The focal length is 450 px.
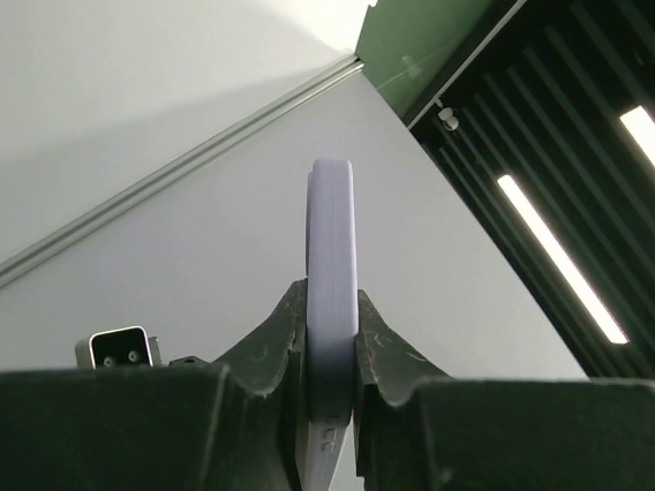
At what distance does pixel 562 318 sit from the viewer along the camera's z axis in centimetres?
279.3

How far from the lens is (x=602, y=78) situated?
173.9 cm

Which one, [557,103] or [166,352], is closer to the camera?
[166,352]

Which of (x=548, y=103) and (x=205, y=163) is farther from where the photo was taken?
(x=548, y=103)

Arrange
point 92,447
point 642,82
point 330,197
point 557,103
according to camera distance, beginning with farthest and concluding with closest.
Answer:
point 557,103 → point 642,82 → point 330,197 → point 92,447

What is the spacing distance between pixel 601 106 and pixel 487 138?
735 mm

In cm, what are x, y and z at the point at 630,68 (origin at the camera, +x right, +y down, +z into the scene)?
(113.0, -66.1, 162.0)

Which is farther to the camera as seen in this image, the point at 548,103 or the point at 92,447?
the point at 548,103

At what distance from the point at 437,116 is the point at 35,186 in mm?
2285

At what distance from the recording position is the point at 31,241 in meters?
0.79

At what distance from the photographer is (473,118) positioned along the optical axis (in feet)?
8.10

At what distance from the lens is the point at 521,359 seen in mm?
919

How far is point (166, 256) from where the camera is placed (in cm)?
84.7

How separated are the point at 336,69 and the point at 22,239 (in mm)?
668

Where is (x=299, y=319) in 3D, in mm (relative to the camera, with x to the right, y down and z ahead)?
(-7, 18, 111)

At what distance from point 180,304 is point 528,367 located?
2.321 feet

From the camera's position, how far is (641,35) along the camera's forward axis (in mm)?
1491

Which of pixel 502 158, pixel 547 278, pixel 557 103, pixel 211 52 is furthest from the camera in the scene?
pixel 547 278

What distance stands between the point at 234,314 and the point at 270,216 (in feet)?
0.66

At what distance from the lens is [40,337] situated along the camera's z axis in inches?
31.25

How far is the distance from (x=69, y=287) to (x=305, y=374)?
2.761ft

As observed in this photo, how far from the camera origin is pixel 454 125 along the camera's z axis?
2.52 m

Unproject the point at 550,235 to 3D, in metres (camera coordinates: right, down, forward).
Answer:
(1.257, -0.056, 2.488)
